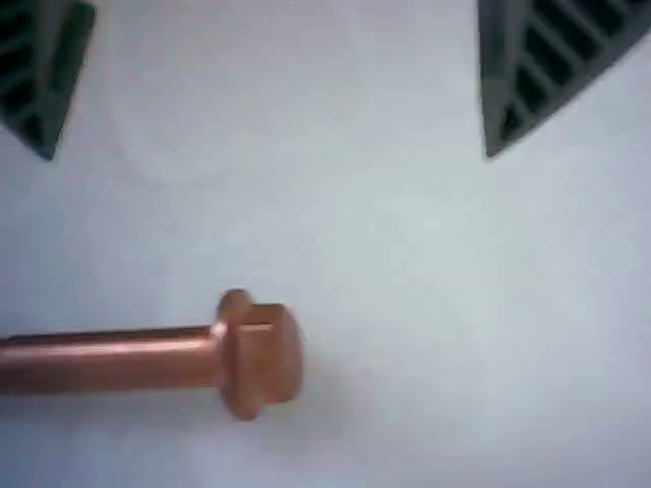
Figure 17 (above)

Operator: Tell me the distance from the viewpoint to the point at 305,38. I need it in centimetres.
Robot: 14.4 centimeters
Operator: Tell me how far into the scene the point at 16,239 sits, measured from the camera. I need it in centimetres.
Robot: 19.5 centimeters
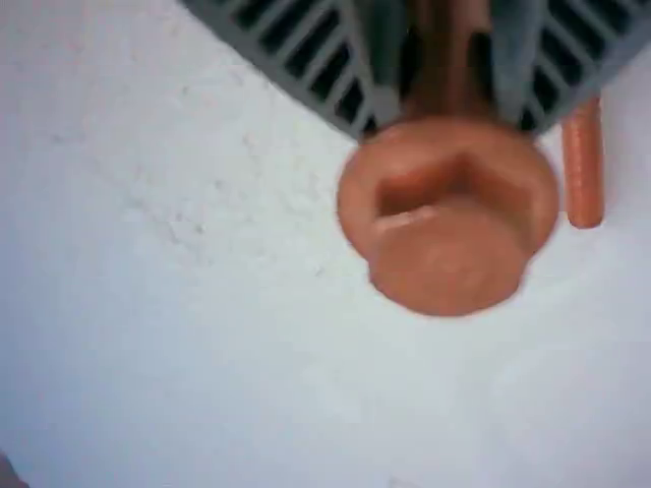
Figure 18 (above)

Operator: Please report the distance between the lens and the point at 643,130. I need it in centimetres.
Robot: 27.6 centimeters
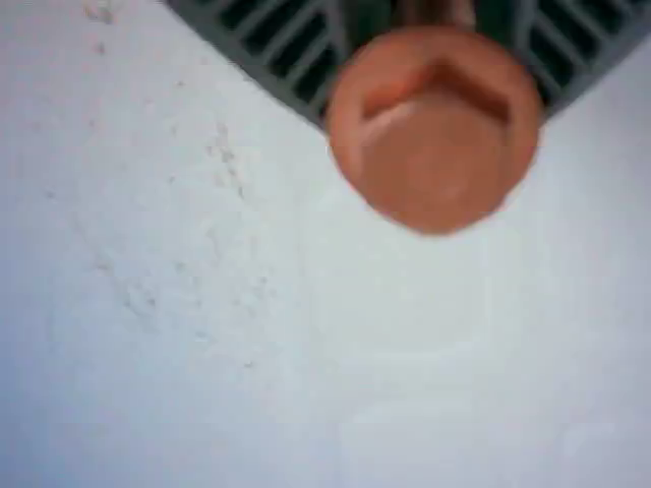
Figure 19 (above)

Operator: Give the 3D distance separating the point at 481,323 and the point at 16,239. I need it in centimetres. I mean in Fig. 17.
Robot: 20.8 centimeters
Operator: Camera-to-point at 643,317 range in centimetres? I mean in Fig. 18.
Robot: 28.2 centimeters
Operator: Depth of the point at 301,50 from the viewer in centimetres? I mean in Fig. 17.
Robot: 14.6 centimeters
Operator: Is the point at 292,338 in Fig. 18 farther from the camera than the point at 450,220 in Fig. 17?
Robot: Yep
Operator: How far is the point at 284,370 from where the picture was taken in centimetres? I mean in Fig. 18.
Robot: 23.3 centimeters
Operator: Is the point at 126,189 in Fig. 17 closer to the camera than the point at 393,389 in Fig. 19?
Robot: Yep
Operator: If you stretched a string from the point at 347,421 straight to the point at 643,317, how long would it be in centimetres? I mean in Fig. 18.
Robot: 19.5 centimeters
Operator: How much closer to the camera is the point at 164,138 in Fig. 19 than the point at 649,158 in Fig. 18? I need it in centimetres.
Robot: 3.7 centimeters
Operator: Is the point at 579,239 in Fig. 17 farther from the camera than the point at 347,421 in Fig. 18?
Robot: Nope
